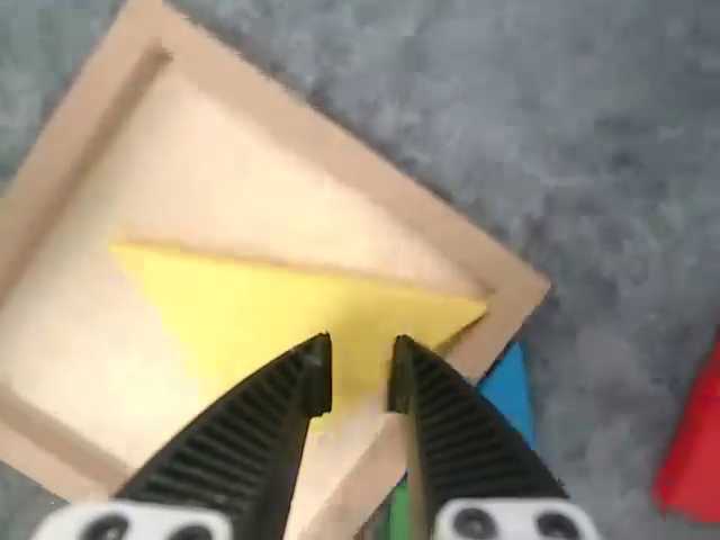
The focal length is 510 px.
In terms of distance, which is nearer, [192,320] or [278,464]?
[278,464]

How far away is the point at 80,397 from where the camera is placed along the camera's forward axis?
139mm

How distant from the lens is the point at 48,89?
13.1cm

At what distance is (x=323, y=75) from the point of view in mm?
130

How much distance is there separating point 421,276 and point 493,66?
56 millimetres

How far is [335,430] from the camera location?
0.457 feet

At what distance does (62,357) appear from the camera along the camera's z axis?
13.8cm

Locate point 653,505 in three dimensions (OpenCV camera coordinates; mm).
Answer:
(86, 69, 146)

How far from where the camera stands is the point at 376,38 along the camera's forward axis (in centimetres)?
12.9

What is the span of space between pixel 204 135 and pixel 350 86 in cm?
4.0

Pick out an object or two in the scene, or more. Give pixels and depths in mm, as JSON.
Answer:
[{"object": "yellow triangle", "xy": [260, 305], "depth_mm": 133}]

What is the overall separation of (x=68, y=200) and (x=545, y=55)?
0.418ft

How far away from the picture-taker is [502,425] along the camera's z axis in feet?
0.31

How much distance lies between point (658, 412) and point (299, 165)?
119 millimetres

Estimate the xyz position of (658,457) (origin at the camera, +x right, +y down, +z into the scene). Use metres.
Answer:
(0.086, 0.054, 0.144)

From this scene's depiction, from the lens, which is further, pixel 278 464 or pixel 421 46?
pixel 421 46

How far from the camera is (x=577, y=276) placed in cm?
13.7
